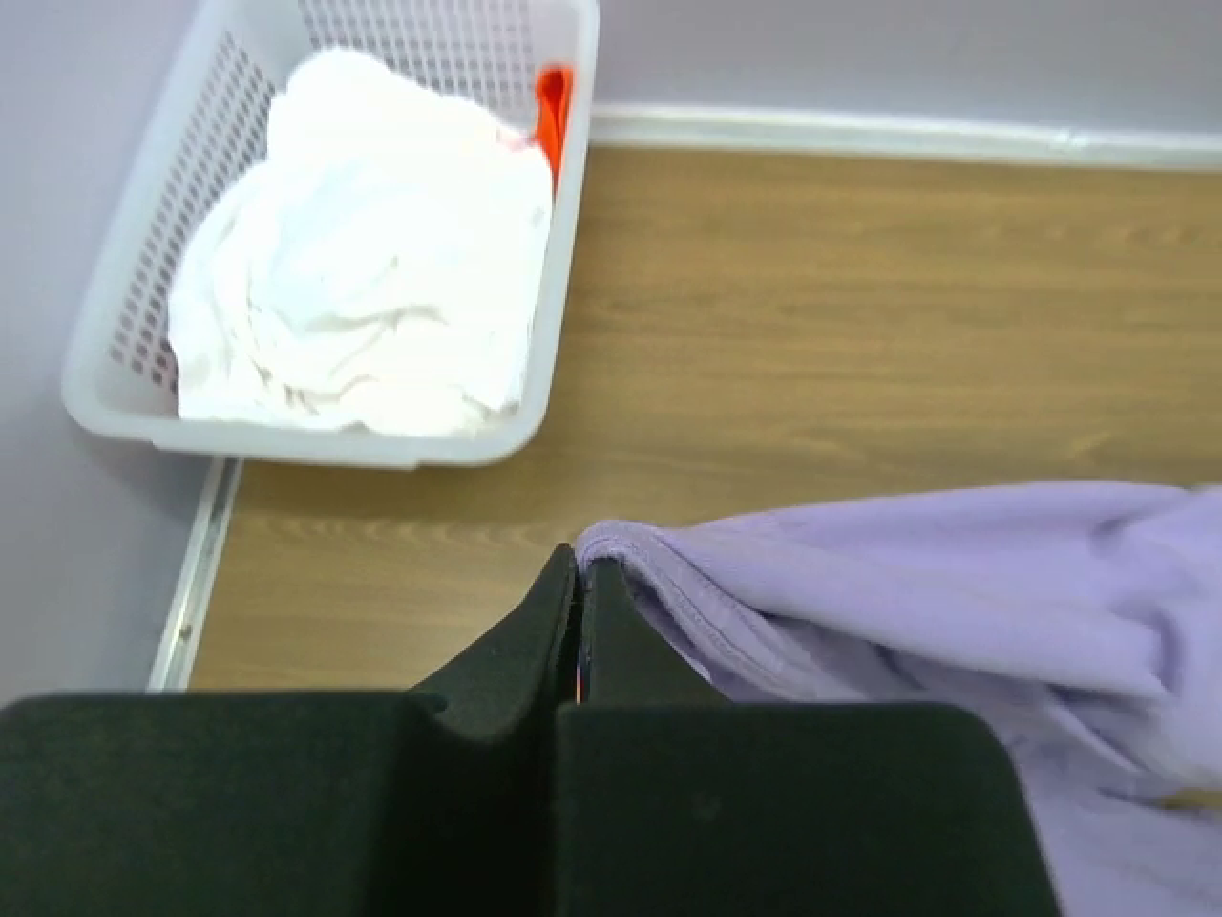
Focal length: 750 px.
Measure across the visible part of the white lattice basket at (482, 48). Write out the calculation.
True size: about 26.9 cm
Opposite edges: (121, 202), (571, 242)
Size in the image = sqrt((571 - 121)^2 + (242 - 202)^2) = 452 px
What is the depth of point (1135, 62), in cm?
51.0
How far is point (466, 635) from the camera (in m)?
0.450
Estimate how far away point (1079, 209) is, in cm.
54.3
